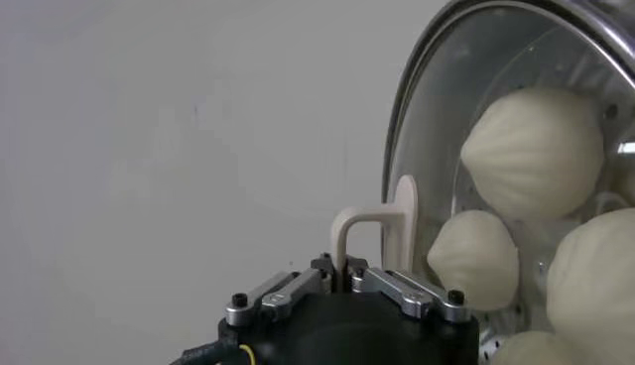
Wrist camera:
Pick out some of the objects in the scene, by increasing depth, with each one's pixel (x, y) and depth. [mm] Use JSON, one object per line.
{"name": "white steamed bun", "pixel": [590, 296], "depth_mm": 116}
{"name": "white steamed bun", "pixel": [534, 153], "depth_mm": 165}
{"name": "white steamed bun", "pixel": [473, 253], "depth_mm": 234}

